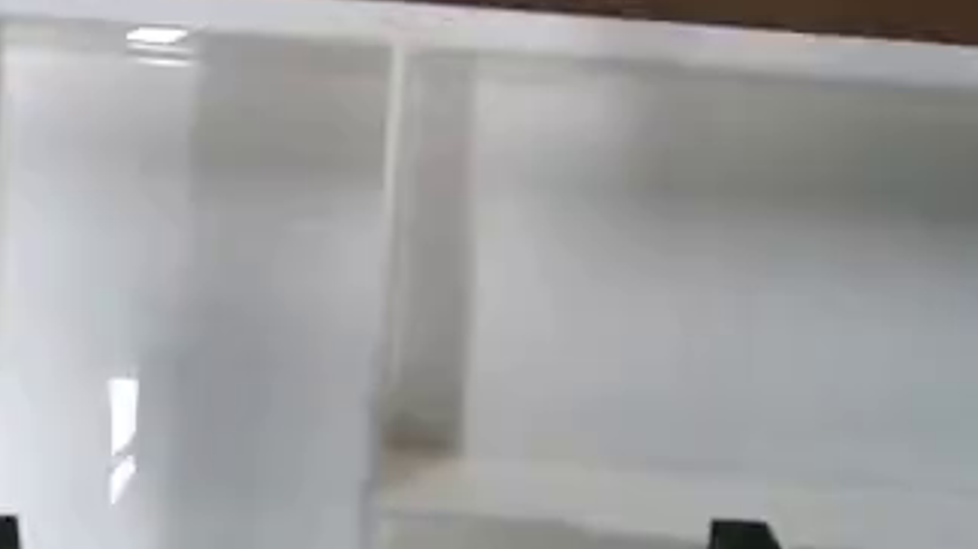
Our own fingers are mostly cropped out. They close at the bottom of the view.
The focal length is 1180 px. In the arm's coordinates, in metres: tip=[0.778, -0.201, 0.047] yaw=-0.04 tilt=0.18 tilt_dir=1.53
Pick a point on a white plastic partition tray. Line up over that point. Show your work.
White plastic partition tray: at (363, 339)
Where the gripper would land: (386, 482)
Gap right in the image ~ -0.004 m
Gap up in the image ~ 0.022 m
Image right, in the arm's axes = (cos(yaw), sin(yaw)) = (cos(-0.04), sin(-0.04)) = (0.999, -0.040)
Image up, in the arm's axes = (-sin(yaw), cos(yaw)) = (0.040, 0.999)
Move = gap right * image right + gap up * image up = -0.004 * (0.999, -0.040) + 0.022 * (0.040, 0.999) = (-0.003, 0.022) m
Target = tip + move = (0.778, -0.201) + (-0.003, 0.022) = (0.775, -0.179) m
Length of the move = sqrt((-0.003)**2 + 0.022**2) = 0.022 m
Lined up before moving (within 0.02 m)? 0.022 >= 0.02, so no
